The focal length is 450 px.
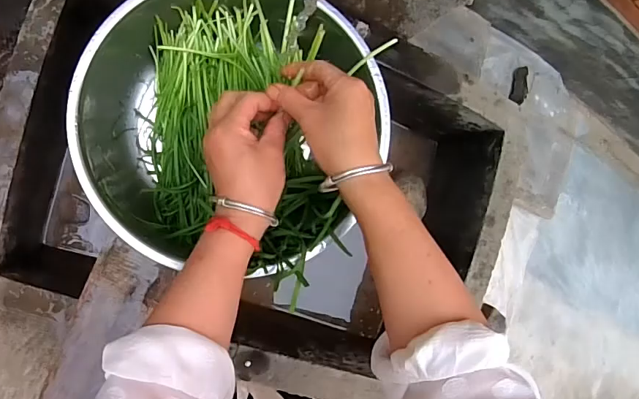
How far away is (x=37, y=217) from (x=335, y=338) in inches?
21.75

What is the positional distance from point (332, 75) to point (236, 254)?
17.3 centimetres

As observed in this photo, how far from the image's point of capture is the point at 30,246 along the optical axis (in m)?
0.62

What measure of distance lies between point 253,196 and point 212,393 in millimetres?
163

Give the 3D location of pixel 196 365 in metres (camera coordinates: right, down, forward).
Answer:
(-0.088, 0.121, 0.302)

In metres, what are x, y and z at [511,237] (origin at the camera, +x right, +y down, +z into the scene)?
(0.551, 0.077, 1.195)

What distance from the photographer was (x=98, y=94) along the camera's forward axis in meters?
0.44

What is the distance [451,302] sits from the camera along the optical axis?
332 millimetres

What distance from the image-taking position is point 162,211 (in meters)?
0.51

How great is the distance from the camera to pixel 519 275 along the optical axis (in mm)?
1231

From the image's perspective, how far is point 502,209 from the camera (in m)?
0.69

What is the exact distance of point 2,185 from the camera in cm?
50.4

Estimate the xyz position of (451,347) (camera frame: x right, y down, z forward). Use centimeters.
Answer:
(9.9, 9.9, 30.3)

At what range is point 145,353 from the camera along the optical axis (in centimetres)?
29.5

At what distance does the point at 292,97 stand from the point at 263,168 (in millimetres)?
67

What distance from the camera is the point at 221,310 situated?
337 millimetres
